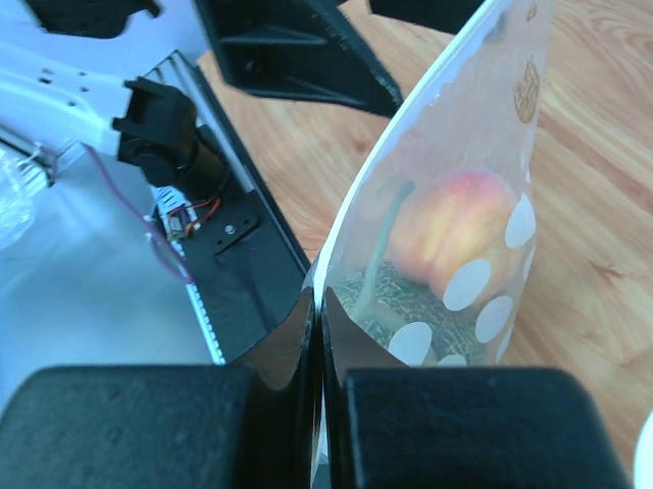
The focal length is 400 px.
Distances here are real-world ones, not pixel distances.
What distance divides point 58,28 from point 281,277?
10.77 inches

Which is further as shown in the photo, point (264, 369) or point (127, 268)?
point (127, 268)

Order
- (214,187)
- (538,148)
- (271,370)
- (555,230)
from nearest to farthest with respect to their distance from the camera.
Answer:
(271,370) < (555,230) < (538,148) < (214,187)

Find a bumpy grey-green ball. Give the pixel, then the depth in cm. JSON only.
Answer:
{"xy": [383, 295], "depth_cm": 15.0}

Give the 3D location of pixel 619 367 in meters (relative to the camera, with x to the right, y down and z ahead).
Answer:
(0.214, 0.090, 0.281)

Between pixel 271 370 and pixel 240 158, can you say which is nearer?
pixel 271 370

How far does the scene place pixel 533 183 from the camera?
0.353 metres

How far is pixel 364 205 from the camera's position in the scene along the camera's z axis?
128mm

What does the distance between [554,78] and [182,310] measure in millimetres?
462

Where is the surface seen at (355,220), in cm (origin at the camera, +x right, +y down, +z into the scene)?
(1.1, -0.7, 12.7)

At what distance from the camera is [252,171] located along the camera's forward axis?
19.47 inches

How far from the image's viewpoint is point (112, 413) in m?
0.031

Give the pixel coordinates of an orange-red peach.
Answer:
(459, 229)

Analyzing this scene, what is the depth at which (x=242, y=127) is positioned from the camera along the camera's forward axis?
532mm

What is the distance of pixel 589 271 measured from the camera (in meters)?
0.310

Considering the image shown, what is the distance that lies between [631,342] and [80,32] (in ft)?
1.428

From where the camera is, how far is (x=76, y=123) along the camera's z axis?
1.185 feet

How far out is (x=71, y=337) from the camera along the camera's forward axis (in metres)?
0.513
